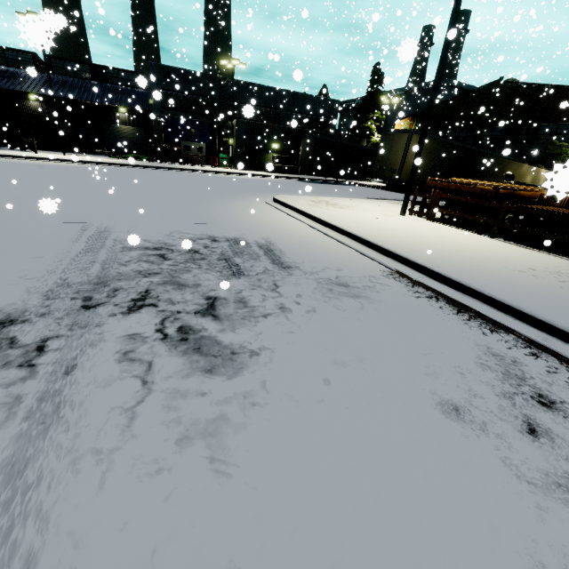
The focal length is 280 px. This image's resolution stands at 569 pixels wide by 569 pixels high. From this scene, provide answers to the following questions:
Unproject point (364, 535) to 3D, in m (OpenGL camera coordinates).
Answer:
(0.49, -1.54, -1.74)

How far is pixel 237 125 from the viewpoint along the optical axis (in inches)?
1190

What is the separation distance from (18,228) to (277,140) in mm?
30579

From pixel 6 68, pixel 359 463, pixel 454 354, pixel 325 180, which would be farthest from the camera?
pixel 6 68

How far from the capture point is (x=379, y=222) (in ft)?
33.5

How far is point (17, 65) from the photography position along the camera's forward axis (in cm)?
3506

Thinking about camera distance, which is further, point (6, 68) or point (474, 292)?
point (6, 68)

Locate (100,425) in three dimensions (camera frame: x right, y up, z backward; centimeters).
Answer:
(-145, -111, -225)

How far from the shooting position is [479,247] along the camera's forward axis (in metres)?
8.13

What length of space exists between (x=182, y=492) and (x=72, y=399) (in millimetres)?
1342

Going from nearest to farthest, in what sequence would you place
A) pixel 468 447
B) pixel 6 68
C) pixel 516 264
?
1. pixel 468 447
2. pixel 516 264
3. pixel 6 68

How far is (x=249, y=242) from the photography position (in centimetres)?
731

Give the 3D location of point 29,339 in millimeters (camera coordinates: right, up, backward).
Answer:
(-2761, -593, -3084)

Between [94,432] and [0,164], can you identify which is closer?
[94,432]

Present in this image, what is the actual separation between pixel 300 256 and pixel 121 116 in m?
44.6

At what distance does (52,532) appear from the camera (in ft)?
5.31

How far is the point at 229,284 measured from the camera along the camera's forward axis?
4.56 metres

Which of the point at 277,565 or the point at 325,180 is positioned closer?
the point at 277,565

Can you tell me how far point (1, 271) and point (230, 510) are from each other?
5164 mm

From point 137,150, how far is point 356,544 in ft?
161

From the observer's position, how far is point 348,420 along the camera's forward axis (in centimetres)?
252

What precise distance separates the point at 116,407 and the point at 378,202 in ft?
53.6

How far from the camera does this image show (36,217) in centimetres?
754
